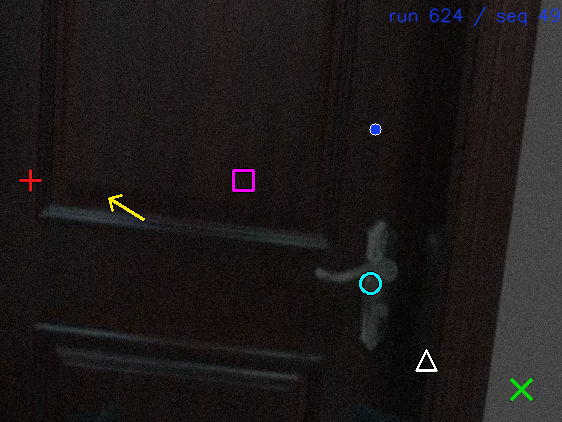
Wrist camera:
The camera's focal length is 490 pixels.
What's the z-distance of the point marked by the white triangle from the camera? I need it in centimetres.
The camera is 70.3 centimetres from the point marked by the white triangle.
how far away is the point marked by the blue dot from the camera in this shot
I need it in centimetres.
Looks like 76.0 centimetres.
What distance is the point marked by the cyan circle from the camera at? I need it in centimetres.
Roughly 75.6 centimetres.
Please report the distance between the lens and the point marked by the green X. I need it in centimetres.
Roughly 71.3 centimetres from the viewpoint.
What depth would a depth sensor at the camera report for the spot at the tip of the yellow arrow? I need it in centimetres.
Estimated at 72.1 centimetres.
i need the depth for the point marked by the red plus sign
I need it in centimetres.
Looks like 69.9 centimetres.
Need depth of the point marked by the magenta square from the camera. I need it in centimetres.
It's about 74.4 centimetres away.
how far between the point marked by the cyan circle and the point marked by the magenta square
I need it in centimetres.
Looks like 22.1 centimetres.
